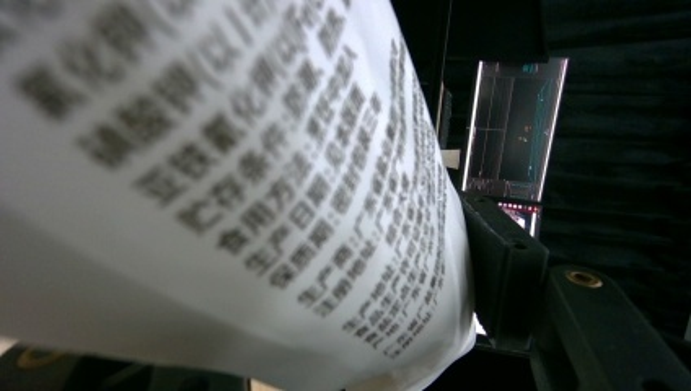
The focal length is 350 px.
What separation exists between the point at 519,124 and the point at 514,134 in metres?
0.050

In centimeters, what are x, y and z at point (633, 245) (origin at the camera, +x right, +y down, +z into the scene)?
(165.1, 27.9, 200.4)

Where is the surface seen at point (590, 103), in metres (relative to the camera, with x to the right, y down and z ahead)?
(1.335, -0.504, 1.900)

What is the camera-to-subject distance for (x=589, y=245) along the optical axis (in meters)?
2.051

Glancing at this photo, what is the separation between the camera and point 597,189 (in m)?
1.992

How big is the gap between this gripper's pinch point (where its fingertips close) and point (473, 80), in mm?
1820

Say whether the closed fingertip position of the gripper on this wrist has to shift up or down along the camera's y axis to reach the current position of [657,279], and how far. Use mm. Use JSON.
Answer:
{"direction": "down", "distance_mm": 458}

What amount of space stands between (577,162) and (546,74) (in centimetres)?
63.5

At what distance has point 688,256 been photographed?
1.949m

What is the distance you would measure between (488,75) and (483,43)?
15.1 centimetres

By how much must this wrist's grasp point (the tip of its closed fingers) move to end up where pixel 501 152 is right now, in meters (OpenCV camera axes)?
(0.767, -0.226, 1.631)

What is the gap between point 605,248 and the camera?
6.680 feet

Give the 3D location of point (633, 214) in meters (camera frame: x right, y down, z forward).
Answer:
(1.631, 0.100, 1.980)

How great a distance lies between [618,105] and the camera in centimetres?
188.3

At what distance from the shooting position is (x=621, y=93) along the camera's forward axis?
186.9 centimetres

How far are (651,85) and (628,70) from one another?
0.142 meters

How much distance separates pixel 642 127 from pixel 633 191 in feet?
1.144

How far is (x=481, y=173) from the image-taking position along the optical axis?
1780 millimetres

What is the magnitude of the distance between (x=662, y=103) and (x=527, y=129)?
2.715 feet

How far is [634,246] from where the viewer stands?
2.003 meters

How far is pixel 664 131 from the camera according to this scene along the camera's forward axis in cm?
187.9
